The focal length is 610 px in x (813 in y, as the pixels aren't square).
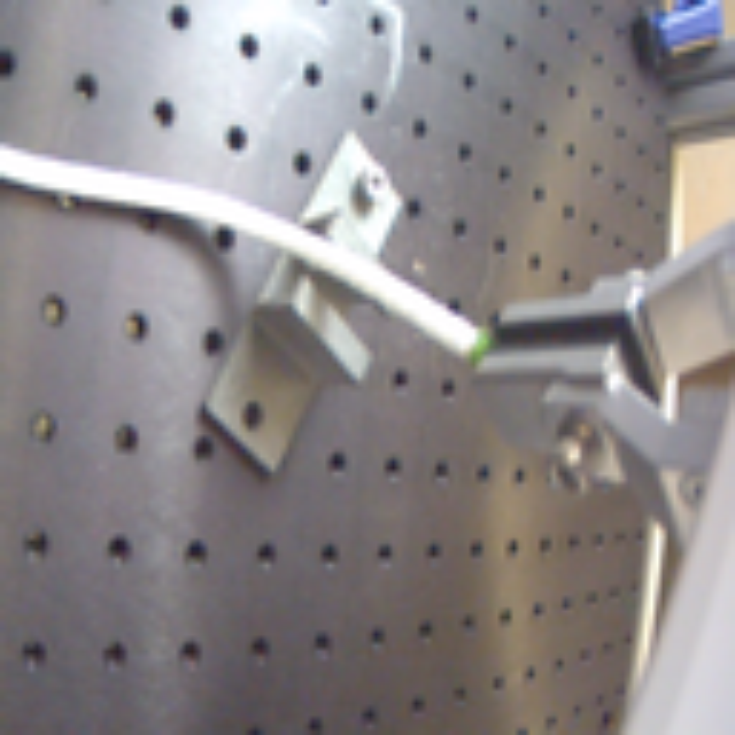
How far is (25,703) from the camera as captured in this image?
0.482 ft

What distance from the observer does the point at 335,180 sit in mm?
203

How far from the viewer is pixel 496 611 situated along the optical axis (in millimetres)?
263

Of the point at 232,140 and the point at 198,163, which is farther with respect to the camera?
the point at 232,140

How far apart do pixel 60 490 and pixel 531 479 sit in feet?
0.662

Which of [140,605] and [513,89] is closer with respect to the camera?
[140,605]

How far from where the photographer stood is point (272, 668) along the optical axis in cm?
19.6

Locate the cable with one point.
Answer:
(186,198)

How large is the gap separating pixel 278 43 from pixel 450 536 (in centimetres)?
15.8

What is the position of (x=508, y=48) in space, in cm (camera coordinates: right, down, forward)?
(6.3, -11.4, 26.2)

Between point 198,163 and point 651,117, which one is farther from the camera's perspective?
point 651,117

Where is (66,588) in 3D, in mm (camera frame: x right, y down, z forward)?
(-88, 47, 155)

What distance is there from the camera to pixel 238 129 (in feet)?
0.611

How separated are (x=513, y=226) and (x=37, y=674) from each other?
0.226m

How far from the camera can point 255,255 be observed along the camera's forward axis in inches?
7.42

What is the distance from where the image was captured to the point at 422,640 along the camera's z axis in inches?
9.32

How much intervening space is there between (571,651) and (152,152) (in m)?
0.274

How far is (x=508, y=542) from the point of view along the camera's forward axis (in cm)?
27.4
